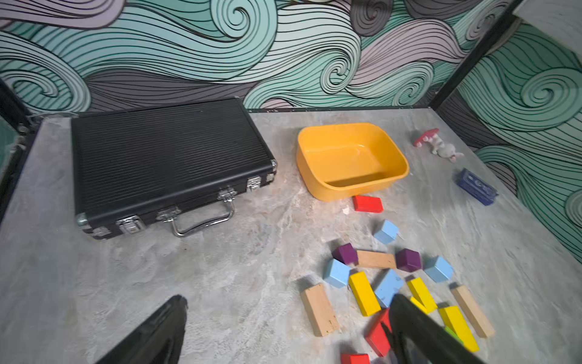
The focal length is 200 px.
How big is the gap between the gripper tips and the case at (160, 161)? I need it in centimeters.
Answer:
32.8 cm
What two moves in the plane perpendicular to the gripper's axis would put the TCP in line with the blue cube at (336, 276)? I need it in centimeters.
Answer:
7.9 cm right, then 18.2 cm down
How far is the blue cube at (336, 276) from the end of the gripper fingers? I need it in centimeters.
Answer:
26.1 cm
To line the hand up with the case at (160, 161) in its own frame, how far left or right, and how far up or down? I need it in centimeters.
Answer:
20.7 cm left, then 2.9 cm down
